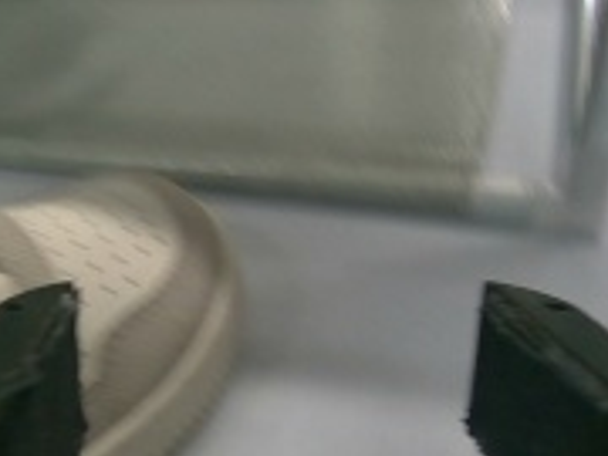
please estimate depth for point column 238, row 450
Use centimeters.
roughly 16.2 centimeters
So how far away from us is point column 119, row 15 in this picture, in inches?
roughly 12.6 inches
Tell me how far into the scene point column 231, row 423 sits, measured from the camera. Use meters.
roughly 0.168 meters
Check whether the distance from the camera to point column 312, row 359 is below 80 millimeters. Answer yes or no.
no
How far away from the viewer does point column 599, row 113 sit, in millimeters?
roughly 201 millimeters
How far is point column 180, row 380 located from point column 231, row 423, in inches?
roughly 0.8 inches
